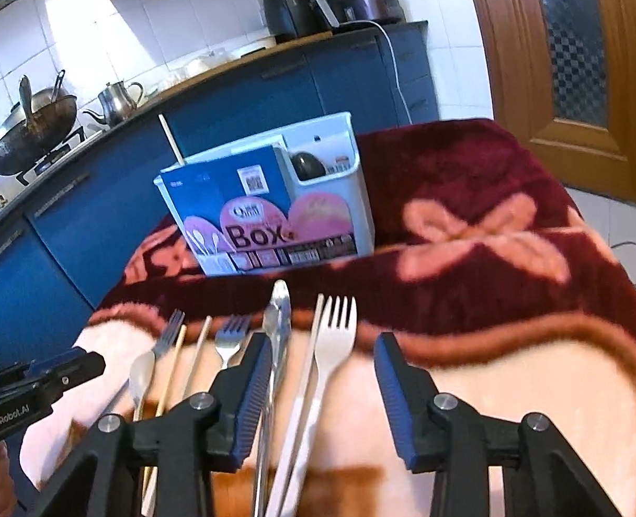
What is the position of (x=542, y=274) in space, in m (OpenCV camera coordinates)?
(0.164, 0.012, 0.193)

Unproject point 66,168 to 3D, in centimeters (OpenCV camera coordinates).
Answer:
(-52.0, -18.6, 49.2)

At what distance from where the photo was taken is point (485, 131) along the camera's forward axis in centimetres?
40.1

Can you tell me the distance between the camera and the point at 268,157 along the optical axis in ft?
0.76

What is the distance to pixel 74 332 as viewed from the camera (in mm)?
584

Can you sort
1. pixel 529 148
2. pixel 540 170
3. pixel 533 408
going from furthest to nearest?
pixel 529 148 → pixel 540 170 → pixel 533 408

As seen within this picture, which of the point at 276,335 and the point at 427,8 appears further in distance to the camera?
the point at 427,8

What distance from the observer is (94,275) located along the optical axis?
60.0cm

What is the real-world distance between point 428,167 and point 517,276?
0.21 m

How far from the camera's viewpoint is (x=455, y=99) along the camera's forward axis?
130.3 cm

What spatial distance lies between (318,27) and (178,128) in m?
0.75

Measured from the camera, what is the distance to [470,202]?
0.965 feet

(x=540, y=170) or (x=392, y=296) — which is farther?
(x=540, y=170)

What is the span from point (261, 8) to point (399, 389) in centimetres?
159.6

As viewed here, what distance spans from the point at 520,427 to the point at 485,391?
0.322 feet

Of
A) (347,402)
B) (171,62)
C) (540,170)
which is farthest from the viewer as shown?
(171,62)

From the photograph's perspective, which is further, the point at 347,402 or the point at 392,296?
the point at 392,296

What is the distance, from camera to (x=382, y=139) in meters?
0.48

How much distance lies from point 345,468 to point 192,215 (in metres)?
0.24

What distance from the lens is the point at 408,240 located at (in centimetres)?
30.4

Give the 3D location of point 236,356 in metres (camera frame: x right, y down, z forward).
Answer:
(-0.060, 0.072, 0.224)

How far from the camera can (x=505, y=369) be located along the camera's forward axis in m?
0.15
